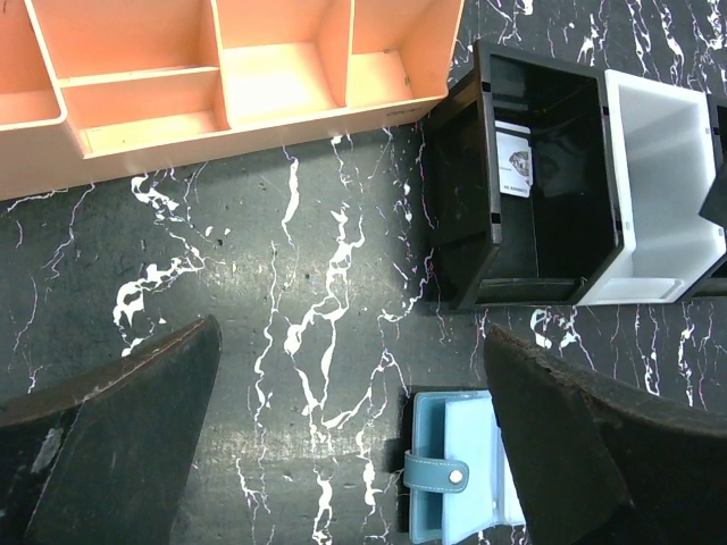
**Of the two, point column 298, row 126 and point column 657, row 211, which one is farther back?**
Point column 657, row 211.

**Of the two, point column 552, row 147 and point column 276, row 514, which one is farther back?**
Point column 552, row 147.

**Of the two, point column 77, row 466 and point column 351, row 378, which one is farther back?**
Point column 351, row 378.

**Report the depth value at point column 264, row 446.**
0.29 m.

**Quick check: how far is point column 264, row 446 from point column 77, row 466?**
0.23 m.

